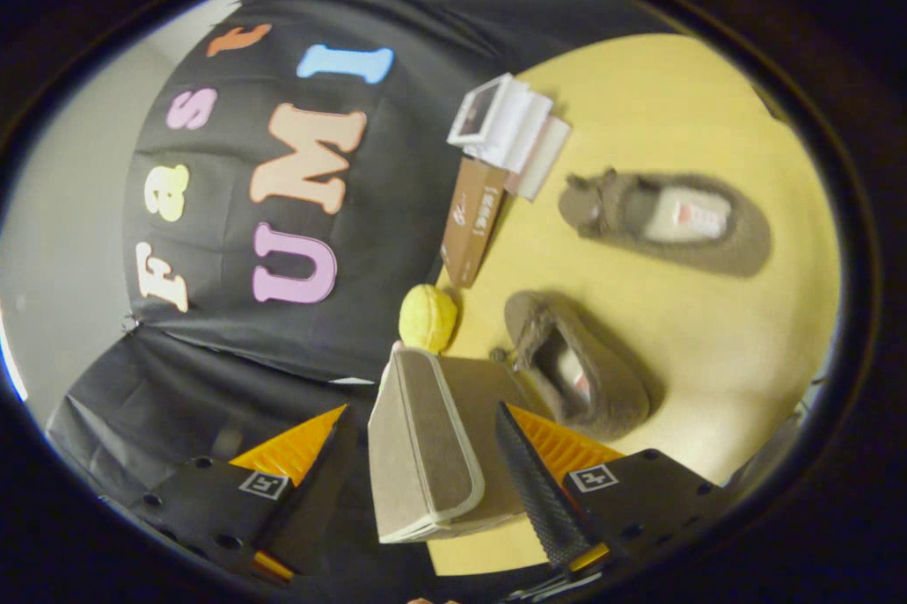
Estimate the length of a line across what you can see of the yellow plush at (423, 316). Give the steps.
Real size ~ 12.5 cm
Edges: (401, 311), (454, 324)
Size in pixels = sqrt((454 - 401)**2 + (324 - 311)**2) = 55 px
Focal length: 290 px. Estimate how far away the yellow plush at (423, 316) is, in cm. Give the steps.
Depth = focal length * real size / size in pixels = 290 * 12.5 / 55 = 65.9 cm
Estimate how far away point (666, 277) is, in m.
0.20
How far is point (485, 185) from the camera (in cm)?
47.7
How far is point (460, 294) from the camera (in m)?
0.69
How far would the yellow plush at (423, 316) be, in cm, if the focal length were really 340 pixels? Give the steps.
Depth = focal length * real size / size in pixels = 340 * 12.5 / 55 = 77.3 cm
